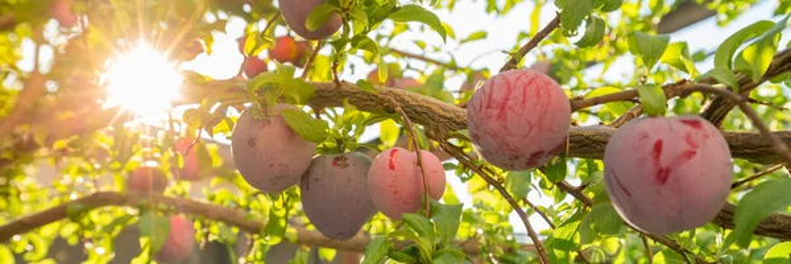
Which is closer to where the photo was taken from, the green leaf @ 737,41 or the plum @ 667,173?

the plum

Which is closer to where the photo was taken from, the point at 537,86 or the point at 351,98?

the point at 537,86

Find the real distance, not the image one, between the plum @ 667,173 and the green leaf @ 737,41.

about 10.5 cm

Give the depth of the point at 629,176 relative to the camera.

about 43.4 cm

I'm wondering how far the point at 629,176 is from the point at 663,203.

about 1.8 cm

